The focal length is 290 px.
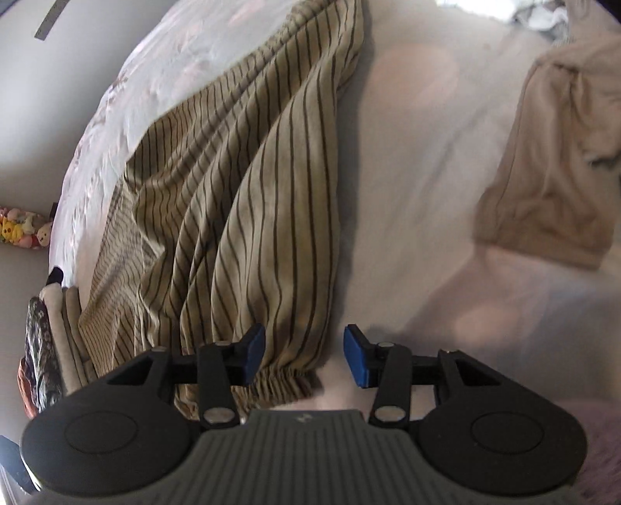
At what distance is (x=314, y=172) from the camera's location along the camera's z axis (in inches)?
6.44

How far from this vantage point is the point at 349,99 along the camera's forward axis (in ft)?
0.67

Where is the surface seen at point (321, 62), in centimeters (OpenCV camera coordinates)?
(1.1, -14.7, 17.8)

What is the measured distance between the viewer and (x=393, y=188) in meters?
0.18

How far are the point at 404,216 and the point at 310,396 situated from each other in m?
0.13

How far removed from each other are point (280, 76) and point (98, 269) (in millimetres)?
445

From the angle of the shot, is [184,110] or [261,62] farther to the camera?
[184,110]

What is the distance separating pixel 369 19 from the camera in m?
0.20

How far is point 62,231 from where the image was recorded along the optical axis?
2.356 feet

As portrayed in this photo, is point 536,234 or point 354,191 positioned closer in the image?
point 536,234

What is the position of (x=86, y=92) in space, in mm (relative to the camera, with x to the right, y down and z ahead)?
(-1279, -990, 1115)

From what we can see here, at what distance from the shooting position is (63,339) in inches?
16.82

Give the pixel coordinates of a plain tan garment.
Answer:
[551, 167]

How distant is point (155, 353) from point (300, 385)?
0.11m

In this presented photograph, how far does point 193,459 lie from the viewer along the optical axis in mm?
42

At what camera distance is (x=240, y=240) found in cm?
19.3

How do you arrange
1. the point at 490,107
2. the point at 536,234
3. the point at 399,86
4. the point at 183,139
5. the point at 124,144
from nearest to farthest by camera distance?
the point at 536,234 → the point at 490,107 → the point at 399,86 → the point at 183,139 → the point at 124,144

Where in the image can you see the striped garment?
(241, 187)
